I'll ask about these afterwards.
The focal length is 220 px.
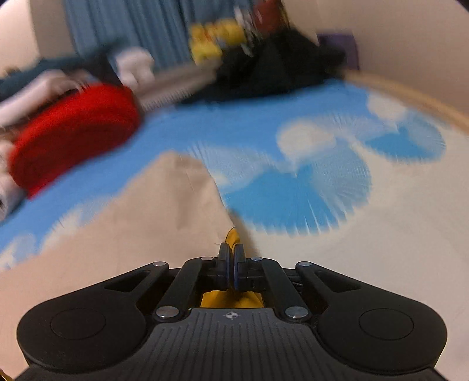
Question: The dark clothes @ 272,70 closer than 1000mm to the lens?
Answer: yes

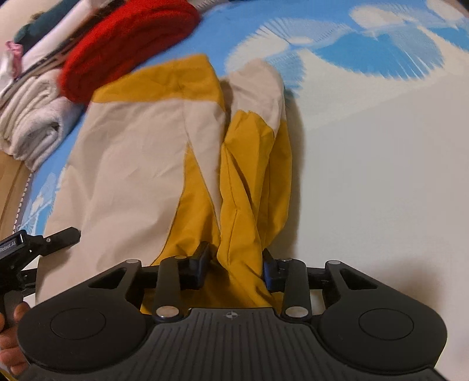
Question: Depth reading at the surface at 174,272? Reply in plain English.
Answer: It's about 82mm away.

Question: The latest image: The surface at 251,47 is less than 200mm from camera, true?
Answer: no

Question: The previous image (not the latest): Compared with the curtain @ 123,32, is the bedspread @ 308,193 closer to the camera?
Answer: yes

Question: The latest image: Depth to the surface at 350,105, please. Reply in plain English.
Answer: It's 219mm away.

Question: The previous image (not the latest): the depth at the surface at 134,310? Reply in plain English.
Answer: About 53mm from the camera.

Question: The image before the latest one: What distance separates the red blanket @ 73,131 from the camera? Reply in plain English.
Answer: It's roughly 572mm from the lens.

